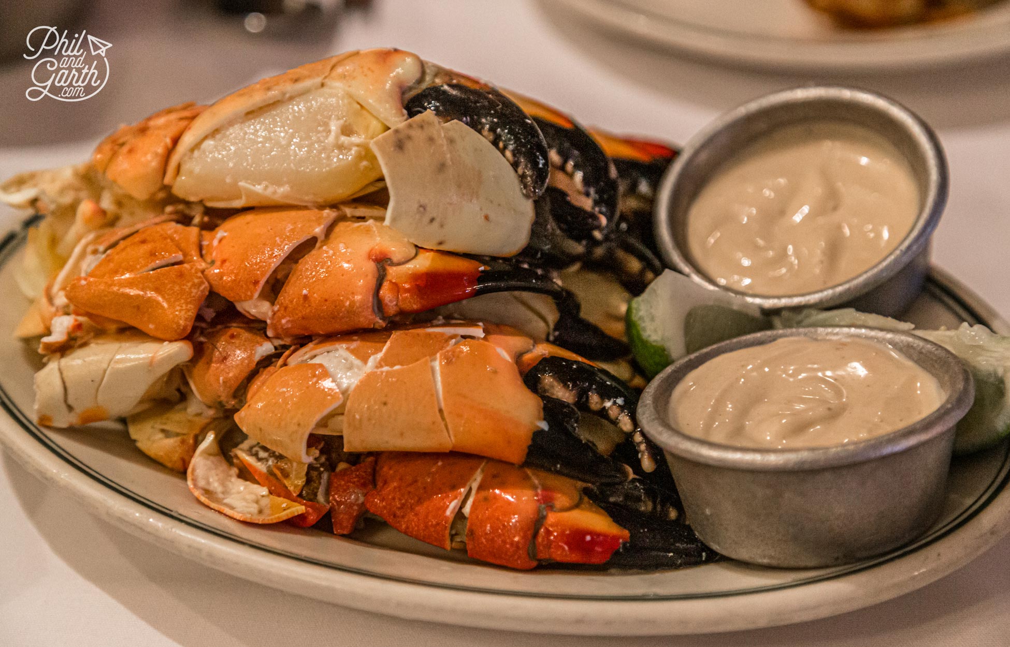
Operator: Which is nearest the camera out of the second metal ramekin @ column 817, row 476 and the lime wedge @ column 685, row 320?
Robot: the second metal ramekin
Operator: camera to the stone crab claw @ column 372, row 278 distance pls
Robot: about 0.261 m
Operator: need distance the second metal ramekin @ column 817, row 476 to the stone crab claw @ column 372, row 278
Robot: about 0.107 m
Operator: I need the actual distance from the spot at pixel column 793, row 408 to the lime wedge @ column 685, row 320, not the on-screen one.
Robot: about 0.051 m
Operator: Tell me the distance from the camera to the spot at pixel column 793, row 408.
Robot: about 0.244 m
